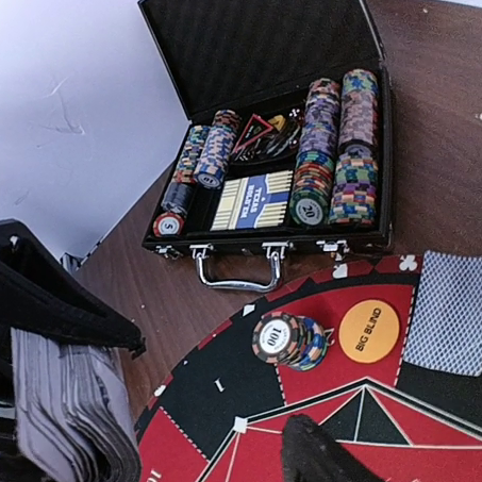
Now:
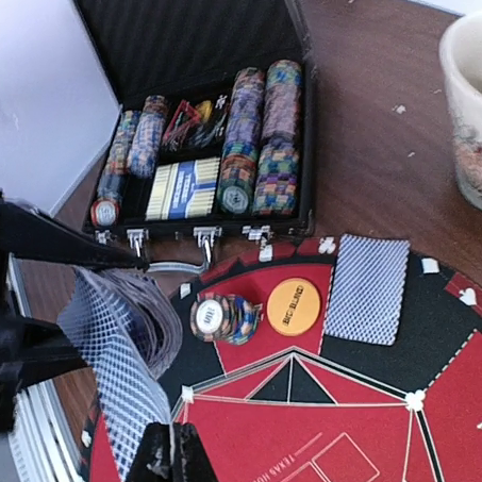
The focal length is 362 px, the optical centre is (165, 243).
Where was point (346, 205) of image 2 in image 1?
[428, 220]
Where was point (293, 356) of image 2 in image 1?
[365, 388]
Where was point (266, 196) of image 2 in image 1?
[343, 206]
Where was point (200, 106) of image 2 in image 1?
[272, 120]
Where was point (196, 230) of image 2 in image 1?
[265, 245]
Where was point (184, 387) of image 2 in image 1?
[238, 419]
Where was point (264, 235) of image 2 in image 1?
[339, 251]
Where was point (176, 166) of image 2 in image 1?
[245, 180]
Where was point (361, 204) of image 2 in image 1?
[444, 219]
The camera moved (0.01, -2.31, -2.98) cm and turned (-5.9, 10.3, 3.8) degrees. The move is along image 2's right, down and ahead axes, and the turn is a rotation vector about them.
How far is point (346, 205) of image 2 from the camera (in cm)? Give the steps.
Match in image 1: (428, 220)
Lens distortion: too large to triangulate
Estimated depth ≈ 29.9 cm
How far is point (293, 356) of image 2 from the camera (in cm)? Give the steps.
Match in image 1: (365, 388)
Lens distortion: too large to triangulate
Estimated depth ≈ 28.1 cm
